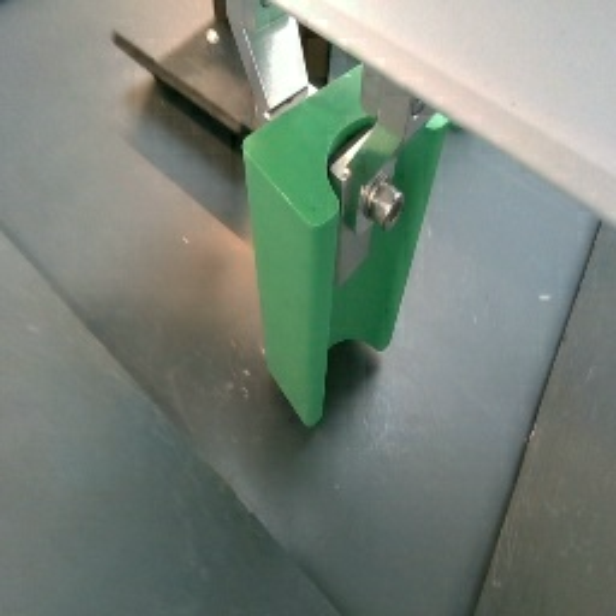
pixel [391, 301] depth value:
18.2 cm.
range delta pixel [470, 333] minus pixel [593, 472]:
6.1 cm.
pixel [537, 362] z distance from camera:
21.2 cm.
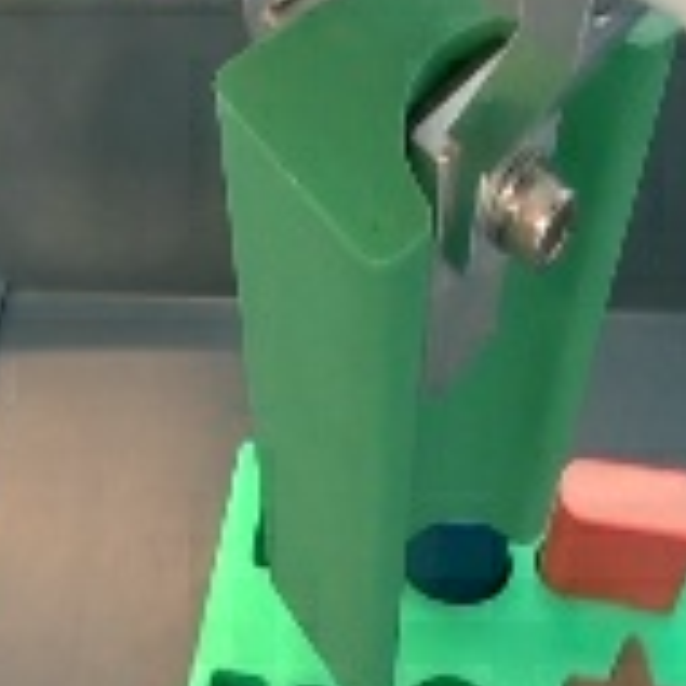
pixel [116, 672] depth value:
42.8 cm.
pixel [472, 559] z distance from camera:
36.9 cm.
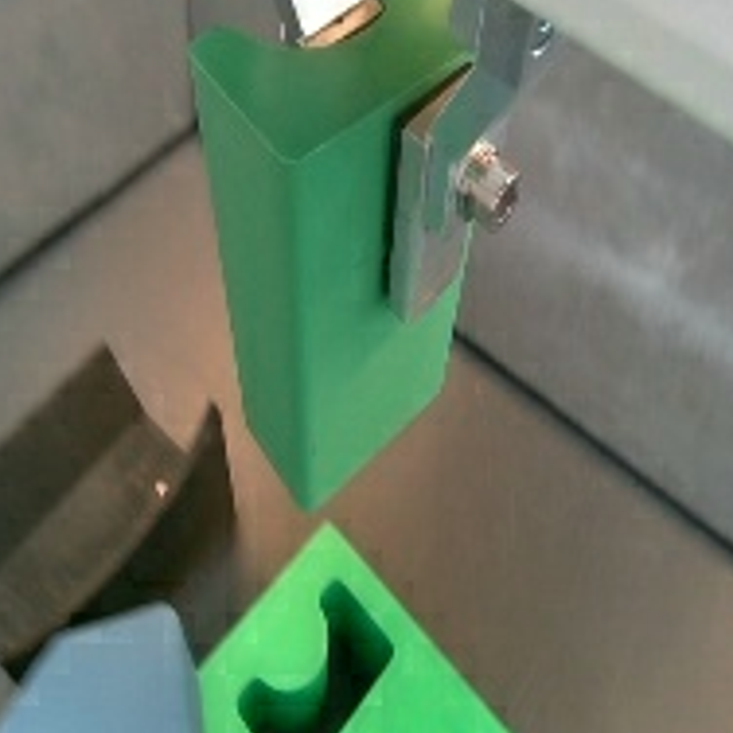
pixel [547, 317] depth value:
39.5 cm.
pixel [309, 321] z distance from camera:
14.7 cm.
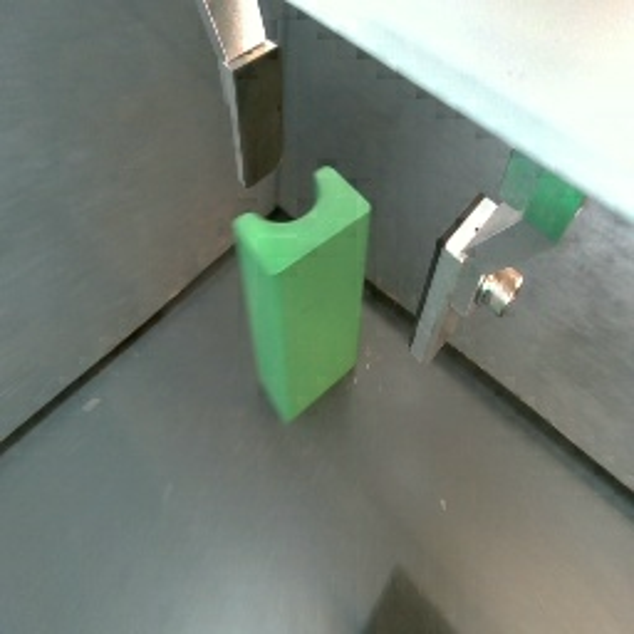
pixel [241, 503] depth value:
22.1 cm.
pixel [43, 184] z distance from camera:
24.5 cm.
